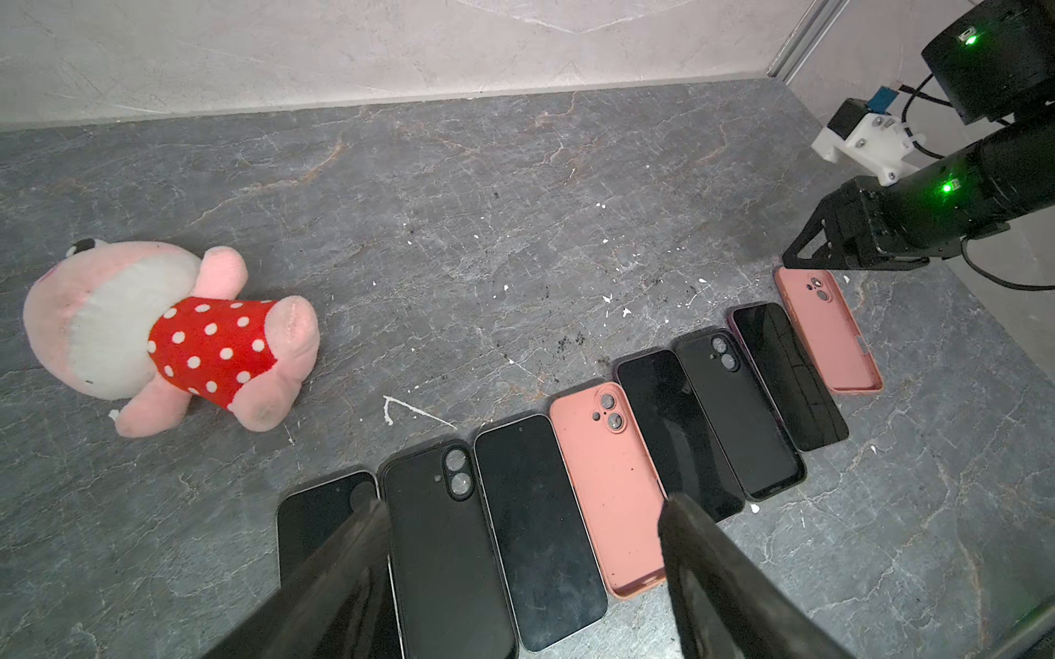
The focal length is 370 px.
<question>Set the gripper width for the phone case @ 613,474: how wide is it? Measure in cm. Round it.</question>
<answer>7 cm</answer>
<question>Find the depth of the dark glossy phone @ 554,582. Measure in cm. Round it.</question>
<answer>28 cm</answer>
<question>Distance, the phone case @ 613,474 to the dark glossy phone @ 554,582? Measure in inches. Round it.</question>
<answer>4 in</answer>
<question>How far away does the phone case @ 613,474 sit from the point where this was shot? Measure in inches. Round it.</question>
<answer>13 in</answer>
